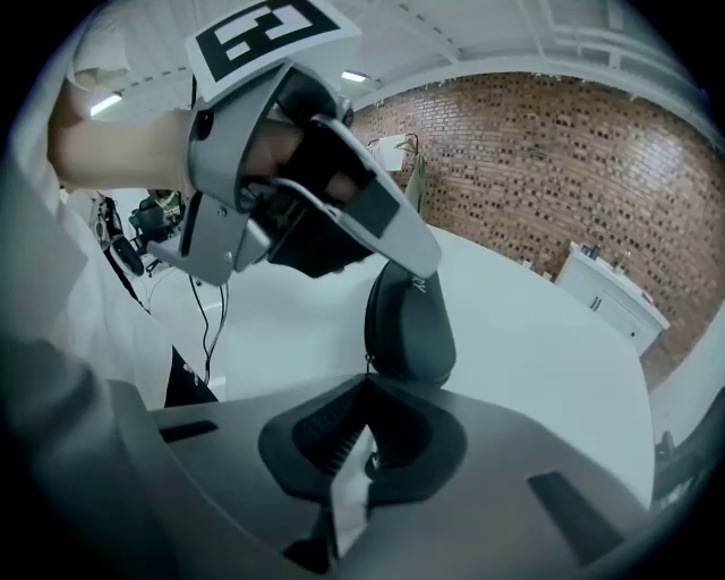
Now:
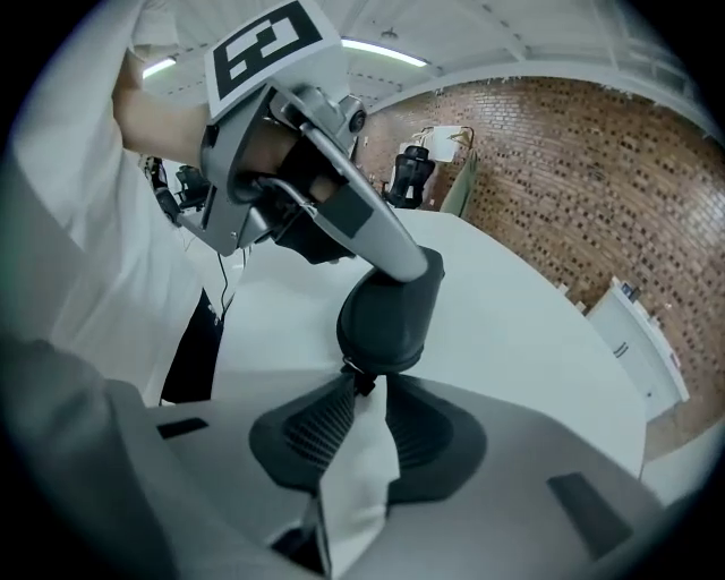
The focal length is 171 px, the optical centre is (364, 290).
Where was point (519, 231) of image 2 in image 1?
[474, 222]
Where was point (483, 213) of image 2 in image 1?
[438, 213]
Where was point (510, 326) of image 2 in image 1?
[497, 308]
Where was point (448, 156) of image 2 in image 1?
[396, 165]
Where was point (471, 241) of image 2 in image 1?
[439, 240]
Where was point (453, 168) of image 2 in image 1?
[403, 175]
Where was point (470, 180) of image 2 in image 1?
[421, 184]
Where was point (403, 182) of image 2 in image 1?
hidden
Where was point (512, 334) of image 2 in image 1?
[502, 315]
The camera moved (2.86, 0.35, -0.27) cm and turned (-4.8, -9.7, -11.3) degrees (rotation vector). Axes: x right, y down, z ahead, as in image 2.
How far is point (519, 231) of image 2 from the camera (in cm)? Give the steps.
Same point in image 1: (474, 222)
Lens distortion: too large to triangulate
Depth by eye ≈ 146.1 cm
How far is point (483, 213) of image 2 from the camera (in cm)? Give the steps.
Same point in image 1: (438, 213)
Lens distortion: too large to triangulate
Depth by eye ≈ 185.8 cm
